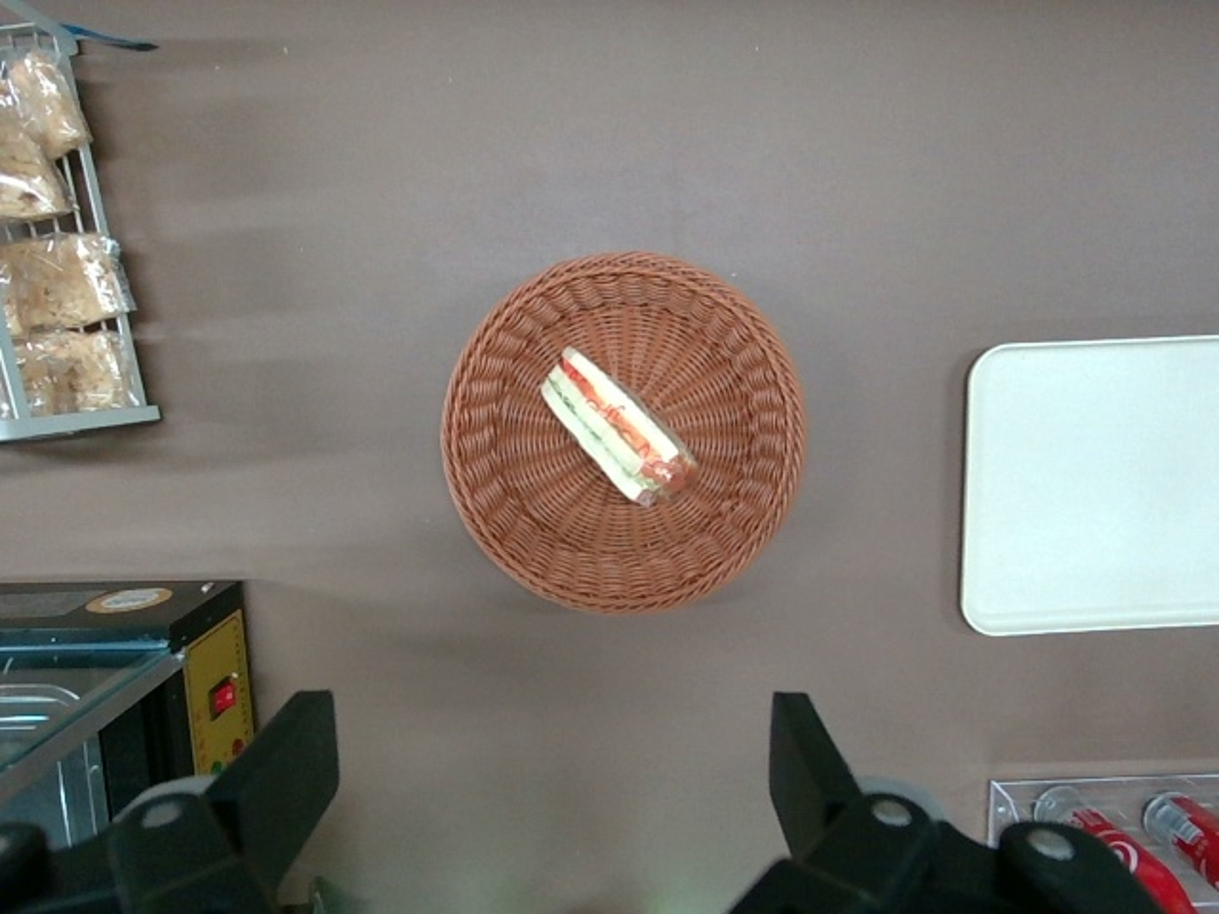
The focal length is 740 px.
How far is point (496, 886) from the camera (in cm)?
68.2
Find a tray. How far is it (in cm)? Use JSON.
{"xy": [1094, 433], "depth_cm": 62.8}
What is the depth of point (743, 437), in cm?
60.1
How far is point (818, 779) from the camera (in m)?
0.113
